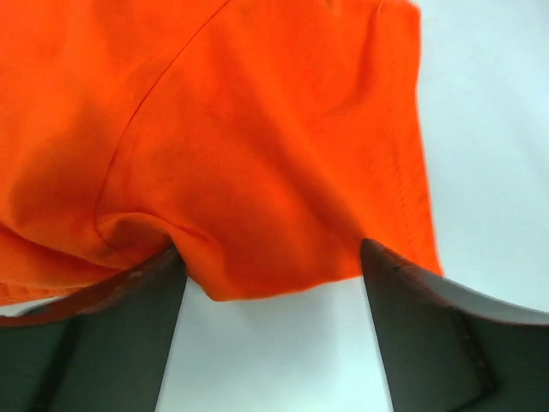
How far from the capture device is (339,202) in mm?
156

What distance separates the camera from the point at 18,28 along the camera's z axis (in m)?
0.14

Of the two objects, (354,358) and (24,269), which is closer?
(24,269)

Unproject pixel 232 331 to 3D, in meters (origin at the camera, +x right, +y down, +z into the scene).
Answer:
(-0.021, 0.058, 0.157)

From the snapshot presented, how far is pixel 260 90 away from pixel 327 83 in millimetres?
35

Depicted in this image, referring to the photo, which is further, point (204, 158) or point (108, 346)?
point (204, 158)

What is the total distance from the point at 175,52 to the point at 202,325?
12.5 centimetres

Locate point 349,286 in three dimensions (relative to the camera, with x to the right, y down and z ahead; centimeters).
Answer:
(3.7, 3.9, 17.1)

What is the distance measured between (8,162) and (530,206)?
0.866 feet

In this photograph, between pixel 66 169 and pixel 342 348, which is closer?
pixel 66 169

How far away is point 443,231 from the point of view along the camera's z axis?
18.3 centimetres

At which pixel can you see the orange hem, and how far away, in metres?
(258, 215), 0.149 metres

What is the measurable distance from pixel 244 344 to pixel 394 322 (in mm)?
77

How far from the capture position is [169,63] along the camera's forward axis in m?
0.15

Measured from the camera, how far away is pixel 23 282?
0.13m

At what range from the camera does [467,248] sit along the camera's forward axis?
0.611 feet

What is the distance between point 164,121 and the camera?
0.487ft

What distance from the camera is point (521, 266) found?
194 mm
